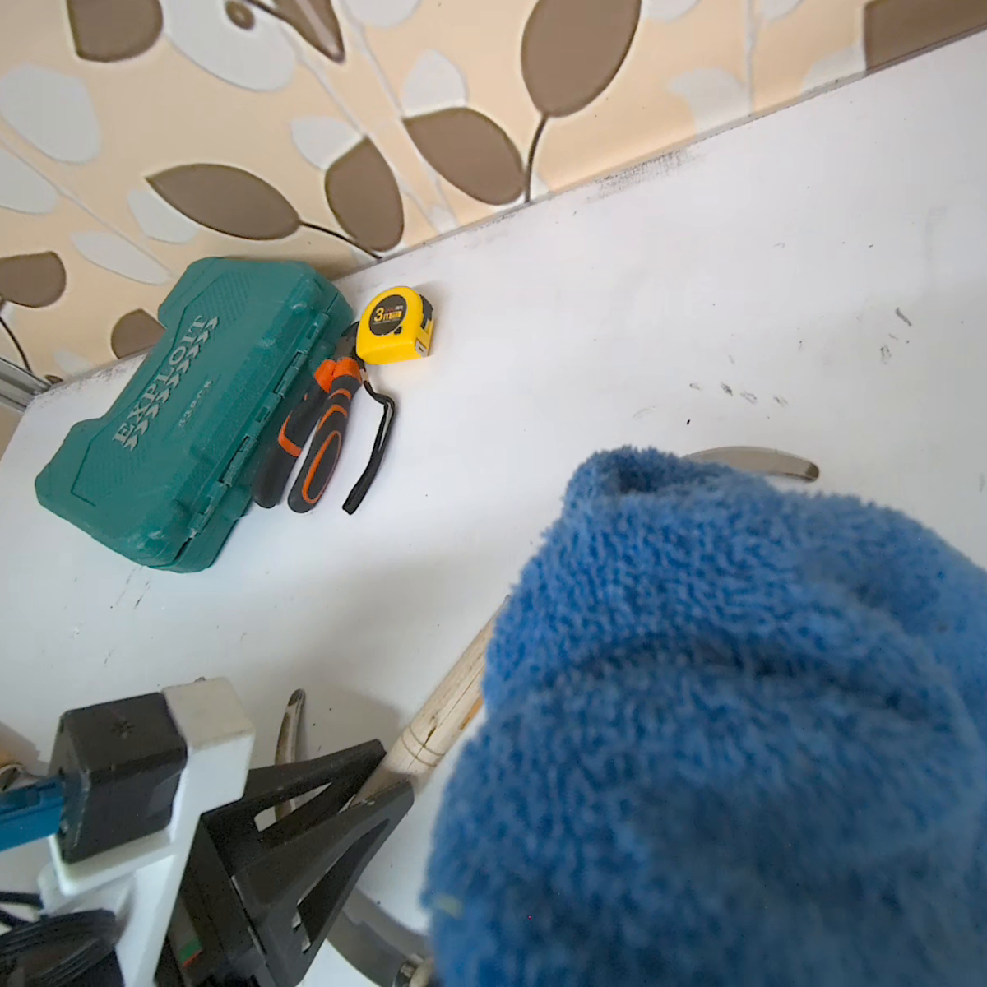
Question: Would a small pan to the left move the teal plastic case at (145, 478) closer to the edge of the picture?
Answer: No.

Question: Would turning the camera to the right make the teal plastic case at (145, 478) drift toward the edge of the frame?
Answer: Yes.

